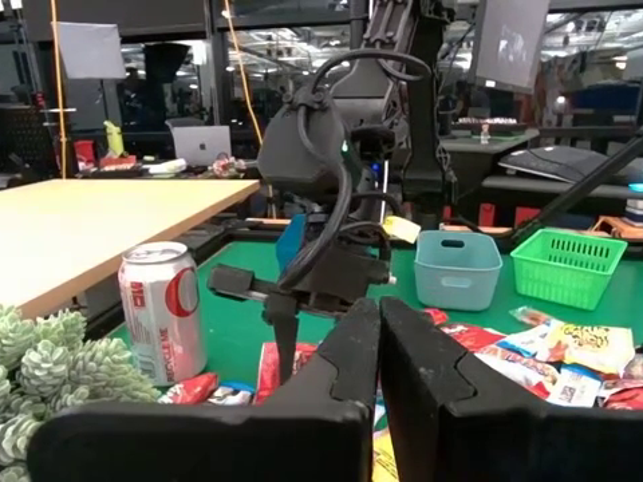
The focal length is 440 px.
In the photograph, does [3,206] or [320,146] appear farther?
[3,206]

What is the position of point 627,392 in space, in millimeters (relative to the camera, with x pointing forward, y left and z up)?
(339, -242, -120)

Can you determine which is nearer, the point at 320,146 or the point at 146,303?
the point at 320,146

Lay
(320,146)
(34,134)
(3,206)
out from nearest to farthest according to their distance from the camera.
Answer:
(320,146) < (3,206) < (34,134)

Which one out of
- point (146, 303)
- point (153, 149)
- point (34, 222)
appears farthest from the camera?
point (153, 149)

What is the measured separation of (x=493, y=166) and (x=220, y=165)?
143.9cm

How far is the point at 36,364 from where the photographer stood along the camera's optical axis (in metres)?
0.202

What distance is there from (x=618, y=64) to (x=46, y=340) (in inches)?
148.83

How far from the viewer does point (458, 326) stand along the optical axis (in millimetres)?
474

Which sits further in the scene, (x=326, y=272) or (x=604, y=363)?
(x=604, y=363)

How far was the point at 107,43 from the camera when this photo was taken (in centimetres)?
317.5

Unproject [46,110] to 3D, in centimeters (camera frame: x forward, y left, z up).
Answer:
(226.7, 144.8, 68.7)

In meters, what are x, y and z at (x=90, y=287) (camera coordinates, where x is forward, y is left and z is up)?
(0.641, 0.344, -0.069)

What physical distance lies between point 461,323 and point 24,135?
259.7 cm

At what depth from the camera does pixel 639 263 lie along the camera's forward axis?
26.30 inches

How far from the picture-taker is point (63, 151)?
2.335 metres

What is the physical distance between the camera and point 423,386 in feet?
0.213

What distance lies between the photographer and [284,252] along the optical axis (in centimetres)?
57.2

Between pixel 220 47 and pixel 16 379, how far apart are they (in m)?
3.392

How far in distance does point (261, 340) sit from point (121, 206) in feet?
2.431

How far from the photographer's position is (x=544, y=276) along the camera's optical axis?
1.747 ft

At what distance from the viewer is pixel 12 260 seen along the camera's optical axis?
2.239 feet

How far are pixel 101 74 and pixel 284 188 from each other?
3511 millimetres
